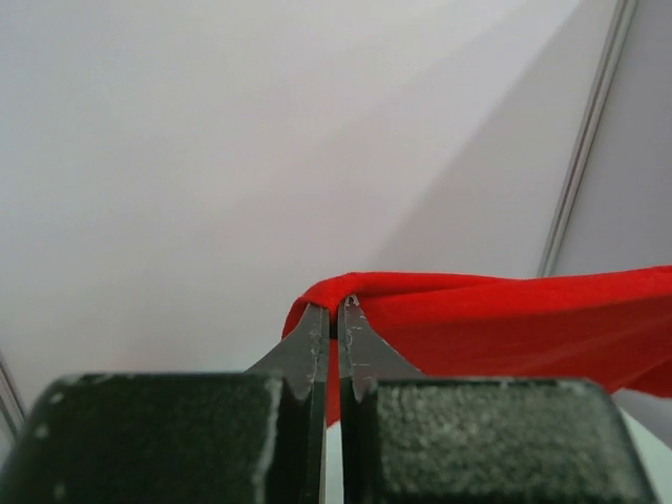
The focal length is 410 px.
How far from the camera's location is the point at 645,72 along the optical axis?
81.4 cm

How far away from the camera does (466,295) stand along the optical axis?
16.0 cm

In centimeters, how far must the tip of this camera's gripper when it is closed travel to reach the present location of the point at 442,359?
6.4

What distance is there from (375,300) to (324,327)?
0.150 feet

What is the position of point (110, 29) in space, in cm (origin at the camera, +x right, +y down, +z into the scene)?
(-29.6, -28.4, 53.0)

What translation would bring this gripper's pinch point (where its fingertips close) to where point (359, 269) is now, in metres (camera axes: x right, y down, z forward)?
(0.046, 0.024, 0.708)

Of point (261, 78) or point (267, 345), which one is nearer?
point (261, 78)

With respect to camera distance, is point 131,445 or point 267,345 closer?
point 131,445

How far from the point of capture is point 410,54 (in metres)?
0.697

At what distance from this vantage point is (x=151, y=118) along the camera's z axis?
595mm

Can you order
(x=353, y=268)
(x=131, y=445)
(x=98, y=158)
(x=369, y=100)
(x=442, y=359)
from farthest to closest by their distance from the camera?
(x=353, y=268), (x=369, y=100), (x=98, y=158), (x=442, y=359), (x=131, y=445)

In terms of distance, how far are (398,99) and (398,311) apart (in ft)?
2.124

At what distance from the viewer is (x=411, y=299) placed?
15.5 cm

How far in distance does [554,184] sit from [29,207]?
1.039 m

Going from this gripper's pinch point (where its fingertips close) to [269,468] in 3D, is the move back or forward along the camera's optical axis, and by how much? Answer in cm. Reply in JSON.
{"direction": "back", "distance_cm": 11.5}

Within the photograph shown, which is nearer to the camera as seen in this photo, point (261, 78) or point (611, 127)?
point (261, 78)

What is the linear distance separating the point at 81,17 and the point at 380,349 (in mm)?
621

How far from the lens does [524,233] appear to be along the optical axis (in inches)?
39.49

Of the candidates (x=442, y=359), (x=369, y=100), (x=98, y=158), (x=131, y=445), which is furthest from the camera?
(x=369, y=100)

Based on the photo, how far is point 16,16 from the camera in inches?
19.39

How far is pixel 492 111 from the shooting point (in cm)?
81.4

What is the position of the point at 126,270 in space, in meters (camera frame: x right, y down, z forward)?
(-0.353, 0.036, 0.677)

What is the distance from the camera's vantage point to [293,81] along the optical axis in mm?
646

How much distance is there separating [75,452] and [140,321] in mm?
782

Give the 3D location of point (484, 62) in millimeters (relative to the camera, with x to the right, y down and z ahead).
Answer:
(272, -346, 758)

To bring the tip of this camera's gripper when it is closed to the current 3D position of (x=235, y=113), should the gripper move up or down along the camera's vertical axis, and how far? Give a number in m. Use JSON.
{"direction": "up", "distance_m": 0.228}

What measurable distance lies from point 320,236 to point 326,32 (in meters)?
0.349
